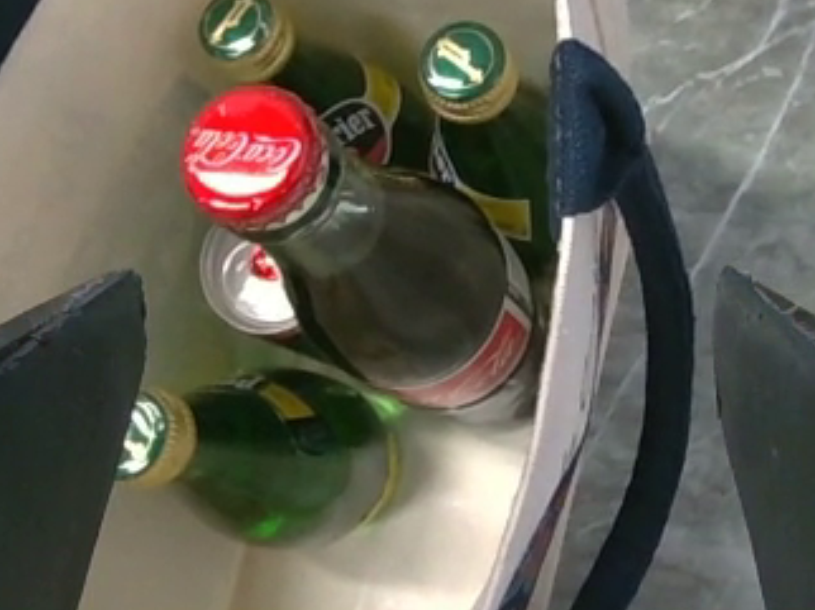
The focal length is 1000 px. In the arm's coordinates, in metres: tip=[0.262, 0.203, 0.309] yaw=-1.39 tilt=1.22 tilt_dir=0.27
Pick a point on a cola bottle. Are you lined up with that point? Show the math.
Cola bottle: pixel (406, 284)
Spot straight below the gripper: (616, 445)
Gap right in the image ~ -0.028 m
Gap up in the image ~ 0.022 m
Image right, in the arm's axes = (cos(yaw), sin(yaw)) = (cos(-1.39), sin(-1.39)) = (0.180, -0.984)
Image up, in the arm's axes = (-sin(yaw), cos(yaw)) = (0.984, 0.180)
Move = gap right * image right + gap up * image up = -0.028 * (0.180, -0.984) + 0.022 * (0.984, 0.180) = (0.017, 0.032) m
New position = tip + move = (0.262, 0.203) + (0.017, 0.032) = (0.279, 0.235) m
Distance to move = sqrt(0.017**2 + 0.032**2) = 0.036 m
Lined up (within 0.02 m)? 0.036 >= 0.02, so no
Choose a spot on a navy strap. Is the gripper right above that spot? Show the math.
Navy strap: pixel (603, 158)
Spot straight below the gripper: (616, 445)
Gap right in the image ~ 0.023 m
Gap up in the image ~ 0.038 m
Image right, in the arm's axes = (cos(yaw), sin(yaw)) = (cos(-1.39), sin(-1.39)) = (0.180, -0.984)
Image up, in the arm's axes = (-sin(yaw), cos(yaw)) = (0.984, 0.180)
Move = gap right * image right + gap up * image up = 0.023 * (0.180, -0.984) + 0.038 * (0.984, 0.180) = (0.042, -0.016) m
New position = tip + move = (0.262, 0.203) + (0.042, -0.016) = (0.304, 0.187) m
Distance to move = sqrt(0.042**2 + (-0.016)**2) = 0.045 m
Lined up (within 0.02 m)? 0.045 >= 0.02, so no
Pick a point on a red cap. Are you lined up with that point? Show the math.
Red cap: pixel (254, 145)
Spot straight below the gripper: (616, 445)
Gap right in the image ~ -0.036 m
Gap up in the image ~ 0.034 m
Image right, in the arm's axes = (cos(yaw), sin(yaw)) = (cos(-1.39), sin(-1.39)) = (0.180, -0.984)
Image up, in the arm's axes = (-sin(yaw), cos(yaw)) = (0.984, 0.180)
Move = gap right * image right + gap up * image up = -0.036 * (0.180, -0.984) + 0.034 * (0.984, 0.180) = (0.027, 0.042) m
New position = tip + move = (0.262, 0.203) + (0.027, 0.042) = (0.289, 0.245) m
Distance to move = sqrt(0.027**2 + 0.042**2) = 0.050 m
Lined up (within 0.02 m)? 0.050 >= 0.02, so no
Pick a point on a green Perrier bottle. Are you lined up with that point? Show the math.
Green Perrier bottle: pixel (282, 454)
Spot straight below the gripper: (616, 445)
Gap right in the image ~ -0.098 m
Gap up in the image ~ -0.010 m
Image right, in the arm's axes = (cos(yaw), sin(yaw)) = (cos(-1.39), sin(-1.39)) = (0.180, -0.984)
Image up, in the arm's axes = (-sin(yaw), cos(yaw)) = (0.984, 0.180)
Move = gap right * image right + gap up * image up = -0.098 * (0.180, -0.984) + (-0.010) * (0.984, 0.180) = (-0.027, 0.095) m
New position = tip + move = (0.262, 0.203) + (-0.027, 0.095) = (0.235, 0.298) m
Distance to move = sqrt((-0.027)**2 + 0.095**2) = 0.099 m
Lined up (within 0.02 m)? 0.099 >= 0.02, so no
